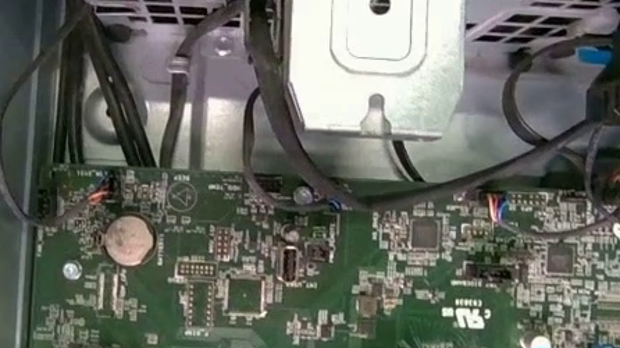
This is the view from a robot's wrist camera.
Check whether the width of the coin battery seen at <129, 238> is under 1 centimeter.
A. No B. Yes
A
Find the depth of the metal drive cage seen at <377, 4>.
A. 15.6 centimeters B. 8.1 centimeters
A
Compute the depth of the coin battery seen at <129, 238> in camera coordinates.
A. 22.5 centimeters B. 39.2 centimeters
A
